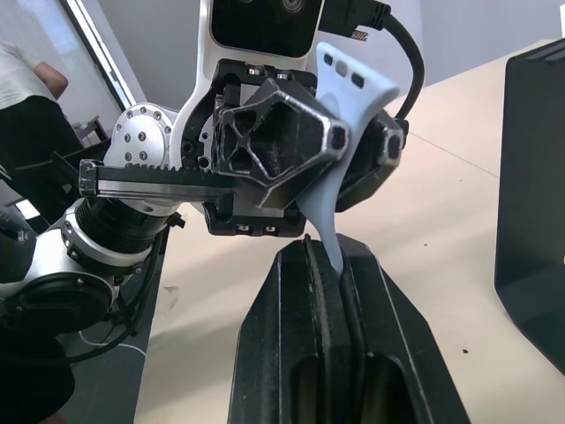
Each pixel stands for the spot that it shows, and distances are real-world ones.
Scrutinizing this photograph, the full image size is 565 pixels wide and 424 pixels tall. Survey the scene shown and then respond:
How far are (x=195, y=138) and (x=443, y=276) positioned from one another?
0.226 metres

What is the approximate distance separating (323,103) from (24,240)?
0.248m

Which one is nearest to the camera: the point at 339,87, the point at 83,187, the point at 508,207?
the point at 339,87

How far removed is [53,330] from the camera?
0.848 ft

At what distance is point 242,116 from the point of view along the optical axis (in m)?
0.090

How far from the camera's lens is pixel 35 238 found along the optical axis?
246 millimetres

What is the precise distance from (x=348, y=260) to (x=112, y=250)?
220 millimetres

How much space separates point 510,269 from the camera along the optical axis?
223 millimetres

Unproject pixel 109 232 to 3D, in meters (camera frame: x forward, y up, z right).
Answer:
(0.238, -0.017, -0.119)

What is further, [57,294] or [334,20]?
[57,294]

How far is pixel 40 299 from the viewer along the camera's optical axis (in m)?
0.237

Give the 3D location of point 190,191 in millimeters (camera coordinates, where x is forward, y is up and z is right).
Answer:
(120, 6, -32)

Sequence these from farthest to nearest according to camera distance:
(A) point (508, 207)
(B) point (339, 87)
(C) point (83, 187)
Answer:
1. (A) point (508, 207)
2. (C) point (83, 187)
3. (B) point (339, 87)

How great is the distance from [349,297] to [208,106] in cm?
10.5

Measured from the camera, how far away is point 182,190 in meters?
0.119

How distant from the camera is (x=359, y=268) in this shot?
0.231 feet

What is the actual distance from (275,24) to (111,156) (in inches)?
5.78

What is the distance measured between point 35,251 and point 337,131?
0.852ft

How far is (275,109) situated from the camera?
3.07 inches

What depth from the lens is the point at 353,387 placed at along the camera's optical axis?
0.060 m

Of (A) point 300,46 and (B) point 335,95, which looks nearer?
(B) point 335,95

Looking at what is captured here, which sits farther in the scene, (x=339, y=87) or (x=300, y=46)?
(x=300, y=46)

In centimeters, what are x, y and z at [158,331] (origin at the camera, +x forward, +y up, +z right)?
(33.2, -11.8, -11.9)
